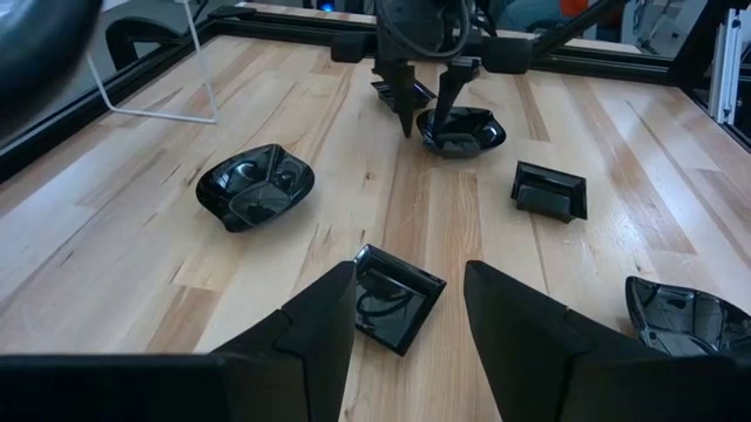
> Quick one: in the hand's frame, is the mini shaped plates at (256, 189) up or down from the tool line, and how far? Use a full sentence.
For the arm to point straight at the mini shaped plates at (256, 189), its up/down shift in the gripper's own frame is 2.7 centimetres down.
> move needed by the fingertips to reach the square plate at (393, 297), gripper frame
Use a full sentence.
Relative to the gripper's fingertips, the square plate is positioned 0.0 centimetres left, 8.0 centimetres down and 11.8 centimetres forward.
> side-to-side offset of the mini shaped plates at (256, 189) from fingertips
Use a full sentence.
In the left-right direction, the mini shaped plates are displaced from the claw by 10.6 centimetres left.
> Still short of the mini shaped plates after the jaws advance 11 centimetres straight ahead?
Yes
